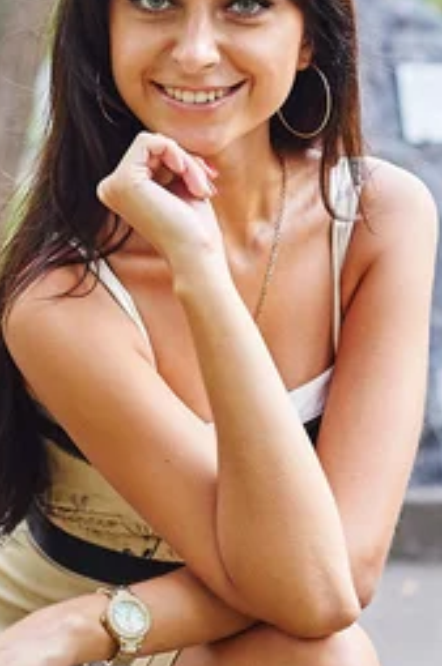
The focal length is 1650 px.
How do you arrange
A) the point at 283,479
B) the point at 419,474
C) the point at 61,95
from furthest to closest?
the point at 419,474, the point at 61,95, the point at 283,479

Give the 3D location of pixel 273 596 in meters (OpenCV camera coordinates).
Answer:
(0.07, 0.33, 2.07)

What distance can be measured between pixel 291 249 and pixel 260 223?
82 mm

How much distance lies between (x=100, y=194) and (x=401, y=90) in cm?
437

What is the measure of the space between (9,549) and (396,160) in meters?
3.95

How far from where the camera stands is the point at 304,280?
2.52 meters

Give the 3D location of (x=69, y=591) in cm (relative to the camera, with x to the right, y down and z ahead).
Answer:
(-22, 37, 241)

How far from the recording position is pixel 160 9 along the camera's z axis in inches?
91.5

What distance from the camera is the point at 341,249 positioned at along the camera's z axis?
2.52 m

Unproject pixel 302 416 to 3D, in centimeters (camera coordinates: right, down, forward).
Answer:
(12, 12, 247)

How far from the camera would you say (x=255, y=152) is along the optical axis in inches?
103

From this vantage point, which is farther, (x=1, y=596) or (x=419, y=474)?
(x=419, y=474)

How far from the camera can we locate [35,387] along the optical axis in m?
2.37

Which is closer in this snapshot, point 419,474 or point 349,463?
point 349,463

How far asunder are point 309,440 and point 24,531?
480 mm

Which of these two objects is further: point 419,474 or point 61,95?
point 419,474

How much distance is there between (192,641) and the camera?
7.23 ft

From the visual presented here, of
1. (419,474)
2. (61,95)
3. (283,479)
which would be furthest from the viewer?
(419,474)

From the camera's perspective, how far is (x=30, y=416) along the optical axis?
250cm

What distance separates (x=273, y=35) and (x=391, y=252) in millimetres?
387

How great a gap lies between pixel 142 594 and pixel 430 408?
3.92m

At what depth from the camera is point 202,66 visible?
7.51ft

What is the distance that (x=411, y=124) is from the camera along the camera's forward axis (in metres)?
6.49
